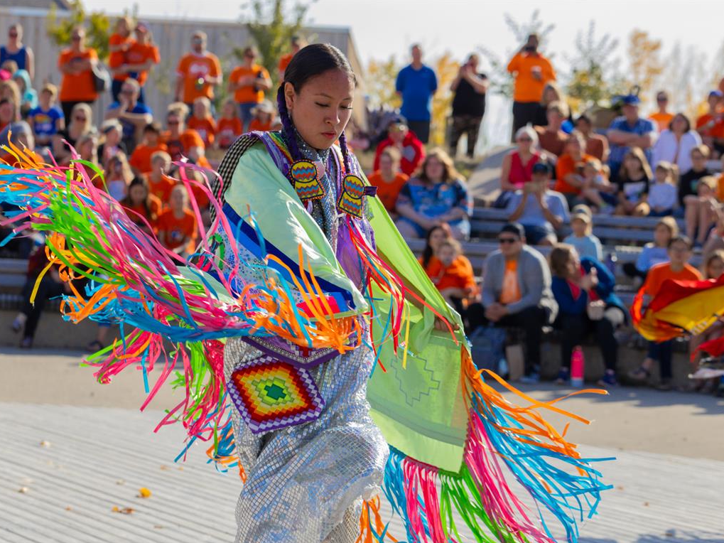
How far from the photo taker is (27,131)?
458 inches

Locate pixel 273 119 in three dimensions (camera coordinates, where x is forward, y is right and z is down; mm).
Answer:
(12620, -954, -1638)

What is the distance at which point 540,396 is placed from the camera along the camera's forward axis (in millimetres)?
8832

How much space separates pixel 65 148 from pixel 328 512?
9.76 metres

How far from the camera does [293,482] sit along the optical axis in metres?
3.38

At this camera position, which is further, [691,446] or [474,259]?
[474,259]

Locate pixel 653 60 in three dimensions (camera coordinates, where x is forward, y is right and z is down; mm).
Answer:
(34633, 8598, -6217)

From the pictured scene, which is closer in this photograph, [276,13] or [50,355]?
[50,355]

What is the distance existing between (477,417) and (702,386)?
6.03 meters

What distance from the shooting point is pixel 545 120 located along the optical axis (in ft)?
49.5

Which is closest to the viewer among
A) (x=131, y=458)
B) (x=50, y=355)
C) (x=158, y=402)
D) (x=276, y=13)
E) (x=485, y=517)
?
(x=485, y=517)

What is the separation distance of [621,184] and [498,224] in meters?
1.49

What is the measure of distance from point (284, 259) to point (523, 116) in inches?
483

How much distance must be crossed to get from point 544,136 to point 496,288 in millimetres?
4307

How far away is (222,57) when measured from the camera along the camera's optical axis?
20851 mm

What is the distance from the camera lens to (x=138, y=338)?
12.7 feet

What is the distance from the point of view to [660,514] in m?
5.60

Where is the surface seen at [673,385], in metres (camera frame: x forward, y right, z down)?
(9.66, 2.57, 0.94)

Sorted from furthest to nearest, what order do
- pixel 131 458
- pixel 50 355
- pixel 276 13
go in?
pixel 276 13, pixel 50 355, pixel 131 458

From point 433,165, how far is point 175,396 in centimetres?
392

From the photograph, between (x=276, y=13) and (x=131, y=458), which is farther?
(x=276, y=13)

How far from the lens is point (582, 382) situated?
9.66 m

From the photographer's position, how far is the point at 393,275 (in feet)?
12.5
